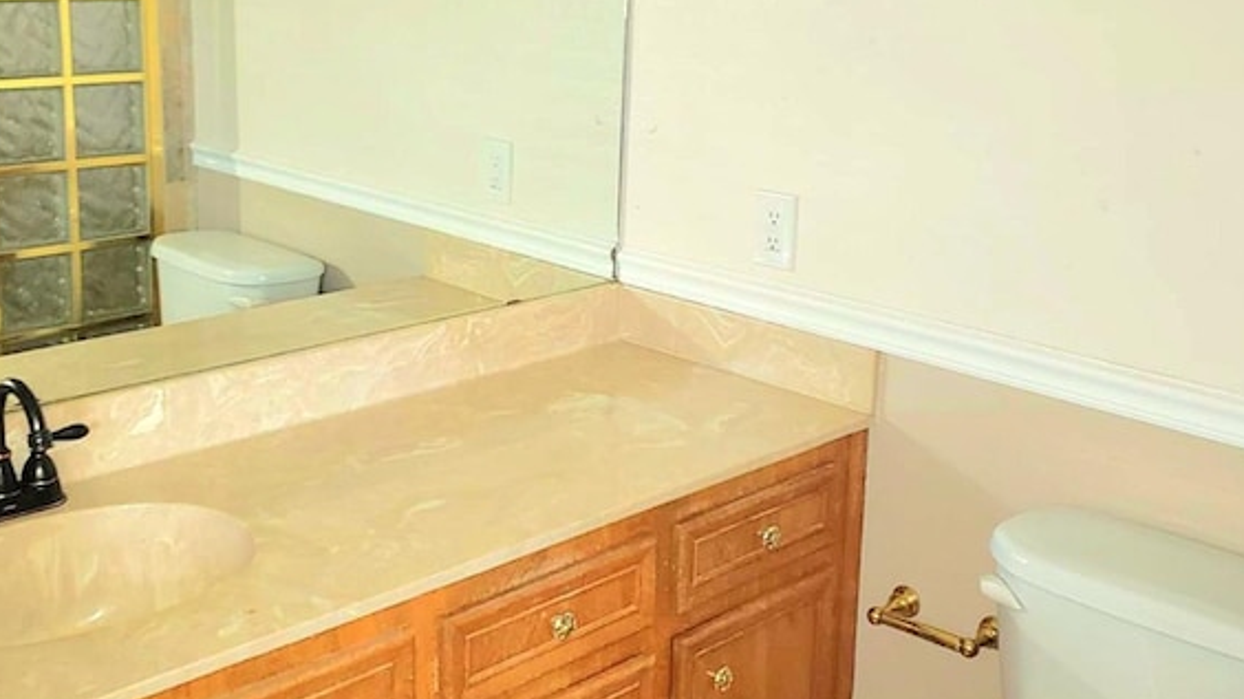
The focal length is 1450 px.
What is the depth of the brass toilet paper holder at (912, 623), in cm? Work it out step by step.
Endpoints: (872, 605), (997, 649)
Physical span ≈ 19.5 cm
Apparent span = √((997 − 872)² + (649 − 605)²) = 133 px
Distance = focal length × physical span ÷ apparent span = 1450 × 19.5 ÷ 133 = 212.6 cm
